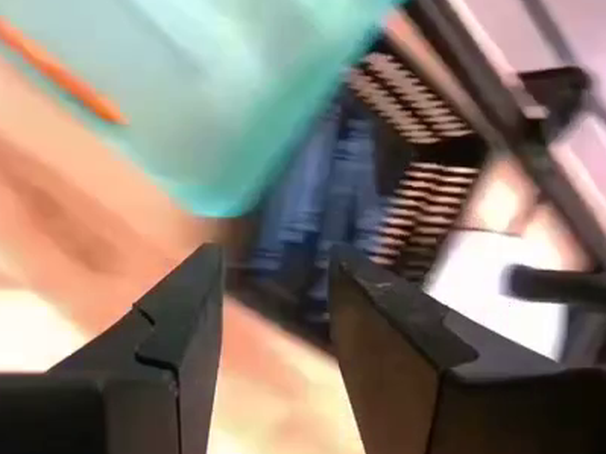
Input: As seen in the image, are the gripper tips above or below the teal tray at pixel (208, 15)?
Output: below
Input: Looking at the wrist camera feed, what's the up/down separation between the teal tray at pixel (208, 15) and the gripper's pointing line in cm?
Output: up by 5 centimeters
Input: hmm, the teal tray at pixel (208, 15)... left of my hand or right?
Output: left
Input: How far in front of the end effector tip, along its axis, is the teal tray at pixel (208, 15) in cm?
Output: around 19 centimeters
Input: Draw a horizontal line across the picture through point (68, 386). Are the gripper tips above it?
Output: yes
